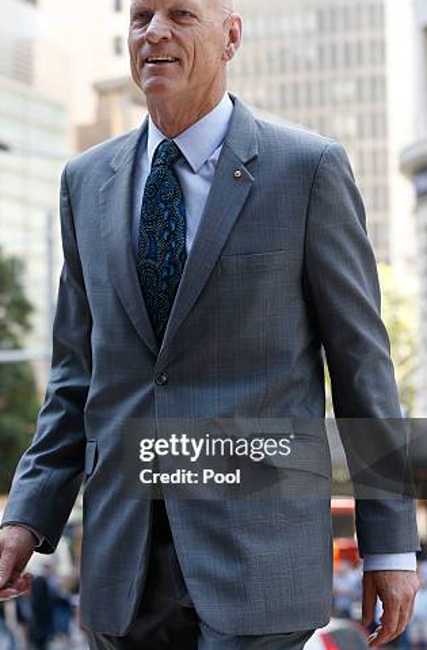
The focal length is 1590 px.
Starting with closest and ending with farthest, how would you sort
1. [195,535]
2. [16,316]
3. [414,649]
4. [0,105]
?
[195,535] → [414,649] → [16,316] → [0,105]

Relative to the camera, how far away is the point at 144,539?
82.0 inches

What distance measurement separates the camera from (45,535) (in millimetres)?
2248

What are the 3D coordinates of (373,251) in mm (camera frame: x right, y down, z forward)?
(225, -103, 2236)

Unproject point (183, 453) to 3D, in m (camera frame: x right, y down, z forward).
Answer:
(-0.04, 0.17, 2.11)

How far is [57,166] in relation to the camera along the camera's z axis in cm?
5273

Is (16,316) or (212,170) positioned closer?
(212,170)

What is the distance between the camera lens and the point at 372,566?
2160mm

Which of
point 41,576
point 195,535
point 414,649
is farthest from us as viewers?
point 41,576

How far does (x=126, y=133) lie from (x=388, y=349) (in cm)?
50

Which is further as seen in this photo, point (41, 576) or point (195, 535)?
point (41, 576)

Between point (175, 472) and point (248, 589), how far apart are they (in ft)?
0.61

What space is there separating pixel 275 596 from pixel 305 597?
48 millimetres

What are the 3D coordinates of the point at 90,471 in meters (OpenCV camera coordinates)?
(-0.17, 0.20, 2.21)

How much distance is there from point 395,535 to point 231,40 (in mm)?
725

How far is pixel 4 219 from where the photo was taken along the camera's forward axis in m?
52.1

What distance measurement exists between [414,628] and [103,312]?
44.3 feet

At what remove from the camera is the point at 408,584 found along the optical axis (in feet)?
7.02

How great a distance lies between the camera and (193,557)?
6.72ft

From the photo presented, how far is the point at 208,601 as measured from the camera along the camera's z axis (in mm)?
2027

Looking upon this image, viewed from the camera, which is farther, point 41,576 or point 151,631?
point 41,576

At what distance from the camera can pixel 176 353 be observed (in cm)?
211

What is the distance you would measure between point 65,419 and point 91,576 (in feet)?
0.81
